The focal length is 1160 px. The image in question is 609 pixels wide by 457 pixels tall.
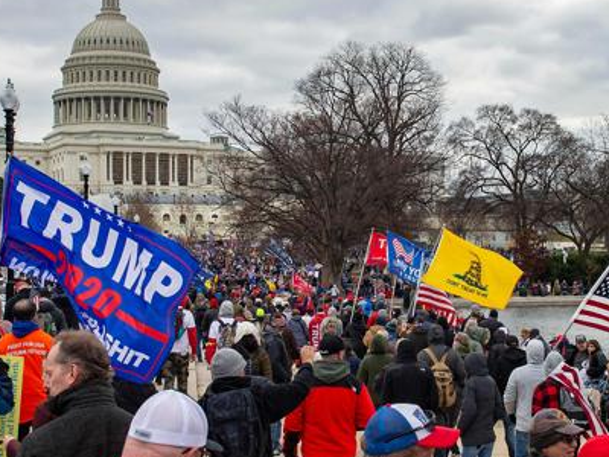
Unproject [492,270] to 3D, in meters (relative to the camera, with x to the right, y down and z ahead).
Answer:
(2.60, 0.58, 15.92)

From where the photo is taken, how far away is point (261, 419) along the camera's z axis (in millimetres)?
6818

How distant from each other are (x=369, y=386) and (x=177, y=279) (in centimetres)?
585

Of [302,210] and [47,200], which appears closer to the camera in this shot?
[47,200]

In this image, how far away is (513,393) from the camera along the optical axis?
10.4 metres

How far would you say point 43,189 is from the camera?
6.94 m

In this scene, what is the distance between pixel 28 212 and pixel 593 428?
3890 mm

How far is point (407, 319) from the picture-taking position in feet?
66.9

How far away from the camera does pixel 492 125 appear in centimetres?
7374

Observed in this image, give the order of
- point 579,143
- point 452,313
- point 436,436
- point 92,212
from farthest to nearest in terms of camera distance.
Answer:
point 579,143, point 452,313, point 92,212, point 436,436

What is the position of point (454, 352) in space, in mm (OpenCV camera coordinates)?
(1615, 1336, 12406)

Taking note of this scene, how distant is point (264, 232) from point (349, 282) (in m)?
6.84

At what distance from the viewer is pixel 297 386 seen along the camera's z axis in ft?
23.5

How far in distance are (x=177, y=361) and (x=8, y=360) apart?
9.20 meters

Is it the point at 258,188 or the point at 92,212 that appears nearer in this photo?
the point at 92,212

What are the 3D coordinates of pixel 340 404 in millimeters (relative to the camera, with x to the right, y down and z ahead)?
(257, 1254, 8262)

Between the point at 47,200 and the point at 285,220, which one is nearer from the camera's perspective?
the point at 47,200

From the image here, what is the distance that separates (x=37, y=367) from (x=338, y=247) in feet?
134

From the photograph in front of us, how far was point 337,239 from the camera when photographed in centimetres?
4903

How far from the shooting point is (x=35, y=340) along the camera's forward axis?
8.65m

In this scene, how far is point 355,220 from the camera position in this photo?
161 ft

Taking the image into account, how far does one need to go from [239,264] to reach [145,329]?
56.8m

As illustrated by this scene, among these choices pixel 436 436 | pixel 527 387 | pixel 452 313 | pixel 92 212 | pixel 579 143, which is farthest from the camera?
pixel 579 143
